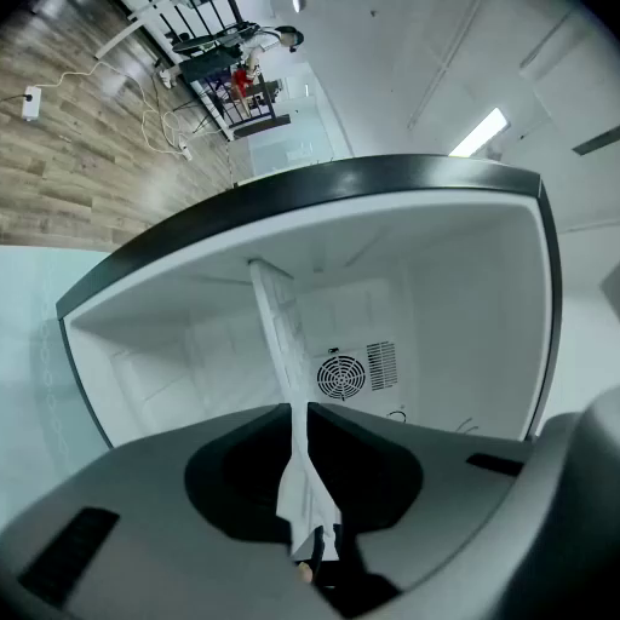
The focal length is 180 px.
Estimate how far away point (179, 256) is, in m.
0.09
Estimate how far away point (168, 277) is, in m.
0.11
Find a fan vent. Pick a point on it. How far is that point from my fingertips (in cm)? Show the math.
Where the fingertips would meet: pixel (309, 395), depth ≈ 11.0 cm
Fan vent: pixel (340, 375), depth ≈ 29.5 cm
Ahead = object depth − fingertip depth = 29.5 − 11.0 = 18.5 cm
Right of the fingertips ≈ 6.6 cm
Down from the fingertips ≈ 5.6 cm
Distance = √(ahead² + right² + down²) = √(18.5² + 6.6² + 5.6²) = 20.4 cm
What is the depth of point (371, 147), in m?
2.21
